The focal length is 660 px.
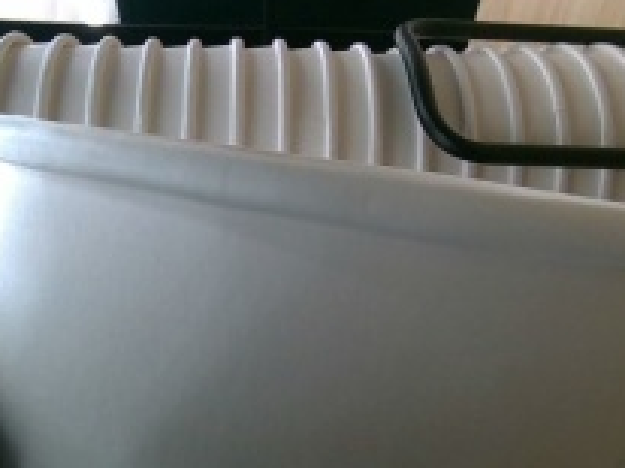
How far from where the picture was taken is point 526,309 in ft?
0.186

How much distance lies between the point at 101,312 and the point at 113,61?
0.163m

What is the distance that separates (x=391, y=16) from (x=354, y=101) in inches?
54.81

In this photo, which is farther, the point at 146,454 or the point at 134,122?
the point at 134,122

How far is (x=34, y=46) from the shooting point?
0.680ft

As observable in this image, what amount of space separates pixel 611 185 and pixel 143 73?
14.6 centimetres

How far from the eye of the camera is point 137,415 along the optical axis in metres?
0.061

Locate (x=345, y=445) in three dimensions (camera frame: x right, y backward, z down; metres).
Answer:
(0.003, -0.060, 0.019)

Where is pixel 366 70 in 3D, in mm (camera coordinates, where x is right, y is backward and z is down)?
(16, -209, -51)

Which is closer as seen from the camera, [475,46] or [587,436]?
[587,436]

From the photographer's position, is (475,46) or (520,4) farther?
(520,4)

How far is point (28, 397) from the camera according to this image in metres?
0.066

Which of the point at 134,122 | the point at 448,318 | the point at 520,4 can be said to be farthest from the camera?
the point at 520,4

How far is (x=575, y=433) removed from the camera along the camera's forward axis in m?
0.063

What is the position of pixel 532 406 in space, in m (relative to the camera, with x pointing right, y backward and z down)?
(0.020, -0.061, 0.016)

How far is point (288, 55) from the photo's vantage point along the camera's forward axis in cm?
21.3

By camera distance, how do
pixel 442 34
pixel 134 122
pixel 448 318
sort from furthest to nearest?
pixel 442 34, pixel 134 122, pixel 448 318

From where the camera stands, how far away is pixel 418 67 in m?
0.202

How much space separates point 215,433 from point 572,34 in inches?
8.66

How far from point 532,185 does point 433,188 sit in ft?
0.541

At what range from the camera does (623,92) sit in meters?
0.213

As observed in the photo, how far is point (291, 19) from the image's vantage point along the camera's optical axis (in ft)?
4.822

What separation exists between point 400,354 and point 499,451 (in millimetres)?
14
